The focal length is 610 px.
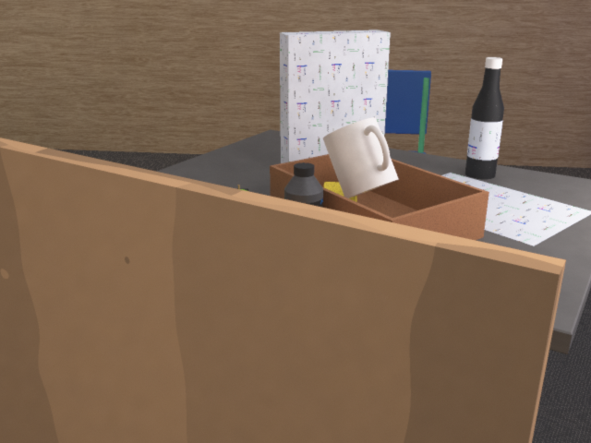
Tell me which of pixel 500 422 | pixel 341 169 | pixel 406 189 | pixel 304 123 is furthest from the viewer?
pixel 304 123

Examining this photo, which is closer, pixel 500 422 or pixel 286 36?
pixel 500 422

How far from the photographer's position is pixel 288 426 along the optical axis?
456 mm

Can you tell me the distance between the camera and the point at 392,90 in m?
2.890

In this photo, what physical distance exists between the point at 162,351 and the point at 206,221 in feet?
0.458

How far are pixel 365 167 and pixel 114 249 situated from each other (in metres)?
0.495

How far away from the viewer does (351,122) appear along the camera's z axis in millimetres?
1213

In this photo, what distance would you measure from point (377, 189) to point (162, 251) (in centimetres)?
70.3

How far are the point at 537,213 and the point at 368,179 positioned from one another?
0.334m

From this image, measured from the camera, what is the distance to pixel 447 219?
87.7 centimetres

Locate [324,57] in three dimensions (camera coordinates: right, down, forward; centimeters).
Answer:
(5.5, -30.8, 114.6)

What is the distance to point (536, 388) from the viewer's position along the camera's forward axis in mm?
338

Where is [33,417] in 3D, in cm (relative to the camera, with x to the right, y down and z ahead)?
(-28.1, 21.1, 66.3)

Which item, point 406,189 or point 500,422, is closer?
point 500,422

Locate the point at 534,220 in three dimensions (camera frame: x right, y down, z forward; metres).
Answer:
(0.398, -0.003, 1.009)

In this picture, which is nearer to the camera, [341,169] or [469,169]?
[341,169]

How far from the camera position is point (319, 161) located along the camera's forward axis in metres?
1.088

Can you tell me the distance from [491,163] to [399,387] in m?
0.898

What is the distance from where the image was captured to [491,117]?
116.0 cm

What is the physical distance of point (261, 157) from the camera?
1.347m

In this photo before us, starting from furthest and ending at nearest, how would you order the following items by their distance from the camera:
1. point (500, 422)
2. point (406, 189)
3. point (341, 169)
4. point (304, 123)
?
point (304, 123)
point (406, 189)
point (341, 169)
point (500, 422)

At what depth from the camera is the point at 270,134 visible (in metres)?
1.536

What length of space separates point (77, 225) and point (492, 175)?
911 millimetres
